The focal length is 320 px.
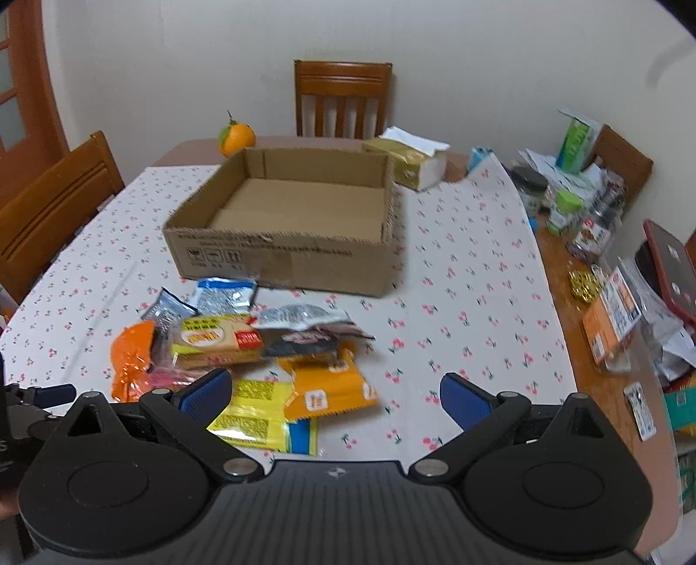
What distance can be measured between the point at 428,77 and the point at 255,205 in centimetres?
106.0

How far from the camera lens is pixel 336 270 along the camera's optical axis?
1.097 feet

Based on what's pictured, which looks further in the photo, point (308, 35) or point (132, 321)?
point (308, 35)

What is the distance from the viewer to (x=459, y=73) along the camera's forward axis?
0.995m

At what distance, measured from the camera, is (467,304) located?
1.164ft

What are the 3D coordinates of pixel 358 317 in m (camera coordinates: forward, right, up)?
(0.340, 0.022, -0.021)

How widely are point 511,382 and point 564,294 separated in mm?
189

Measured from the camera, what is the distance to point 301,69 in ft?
3.374

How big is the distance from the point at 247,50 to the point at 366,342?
1350 mm

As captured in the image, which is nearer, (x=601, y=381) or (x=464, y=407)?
(x=464, y=407)

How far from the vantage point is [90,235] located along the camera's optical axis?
1.465ft

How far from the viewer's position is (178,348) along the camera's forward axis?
25.1cm

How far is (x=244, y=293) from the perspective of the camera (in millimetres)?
348

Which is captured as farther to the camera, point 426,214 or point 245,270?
point 426,214

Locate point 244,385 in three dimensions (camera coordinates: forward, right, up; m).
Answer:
(0.273, -0.082, -0.077)

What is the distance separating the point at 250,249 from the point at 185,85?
1.392 m

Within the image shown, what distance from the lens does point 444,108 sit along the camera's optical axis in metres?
1.120

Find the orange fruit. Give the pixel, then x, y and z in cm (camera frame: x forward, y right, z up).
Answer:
(237, 137), at (57.5, -20.0, 32.4)
